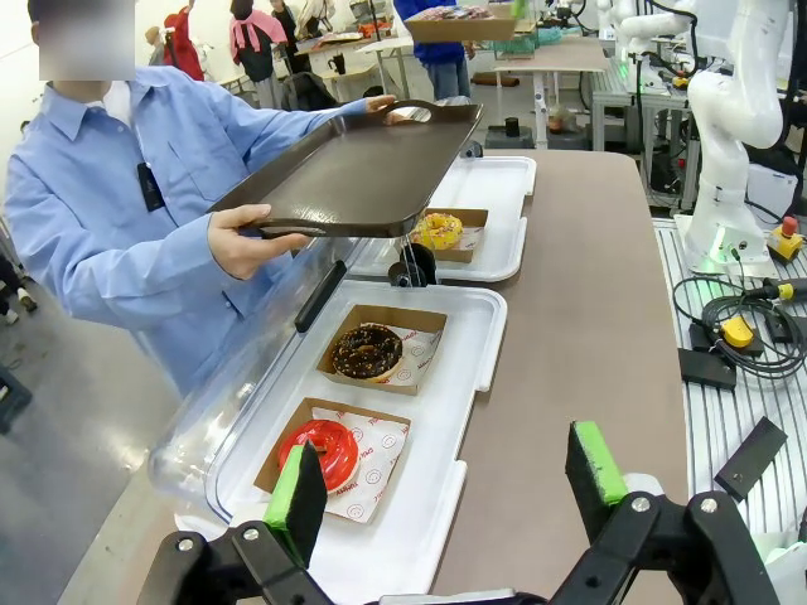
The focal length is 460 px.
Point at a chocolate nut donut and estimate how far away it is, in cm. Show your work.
Position in the image: (368, 353)
Edge pixels: (335, 346), (400, 357)
Span in pixels = sqrt((400 - 335)**2 + (357 - 346)**2) = 66 px
Real span ~ 8.9 cm
Depth = focal length * real span / span in pixels = 460 * 8.9 / 66 = 62.0 cm
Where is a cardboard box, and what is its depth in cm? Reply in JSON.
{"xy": [426, 322], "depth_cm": 63.0}
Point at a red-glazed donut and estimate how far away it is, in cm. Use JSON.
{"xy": [334, 441], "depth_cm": 48.6}
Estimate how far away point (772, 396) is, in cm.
58.3
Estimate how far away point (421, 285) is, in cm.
67.6
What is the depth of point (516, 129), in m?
2.343
